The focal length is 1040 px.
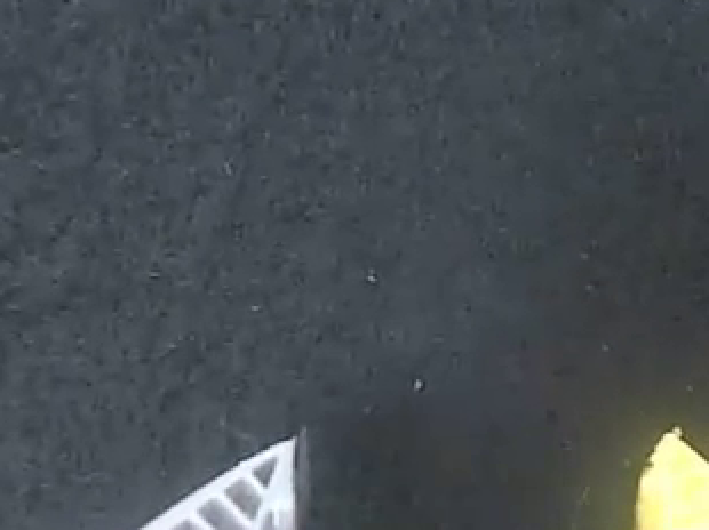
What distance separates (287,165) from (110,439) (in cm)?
5.0

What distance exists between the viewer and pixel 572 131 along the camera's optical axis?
179 mm

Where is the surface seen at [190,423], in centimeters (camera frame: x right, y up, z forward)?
(-2.4, -2.4, 15.4)

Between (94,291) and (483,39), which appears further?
(483,39)

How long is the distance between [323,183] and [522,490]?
0.191 feet

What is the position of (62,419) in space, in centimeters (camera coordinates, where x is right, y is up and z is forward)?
(-4.2, -2.2, 15.0)

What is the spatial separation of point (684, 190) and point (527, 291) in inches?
1.41

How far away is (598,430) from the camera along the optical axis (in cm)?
16.8

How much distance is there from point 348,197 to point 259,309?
23 mm

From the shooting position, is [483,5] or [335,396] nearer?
[335,396]

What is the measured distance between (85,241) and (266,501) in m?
0.060

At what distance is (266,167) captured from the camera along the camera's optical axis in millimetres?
166

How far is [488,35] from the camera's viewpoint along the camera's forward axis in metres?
0.180

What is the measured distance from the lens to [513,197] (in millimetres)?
174

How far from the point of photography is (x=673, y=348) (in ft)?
0.570

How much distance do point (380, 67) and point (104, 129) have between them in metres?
0.046

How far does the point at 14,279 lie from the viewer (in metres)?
0.153

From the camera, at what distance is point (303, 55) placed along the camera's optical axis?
0.563 feet

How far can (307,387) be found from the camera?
6.27 inches

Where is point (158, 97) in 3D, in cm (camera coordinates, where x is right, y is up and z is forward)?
(-3.0, 2.6, 16.5)
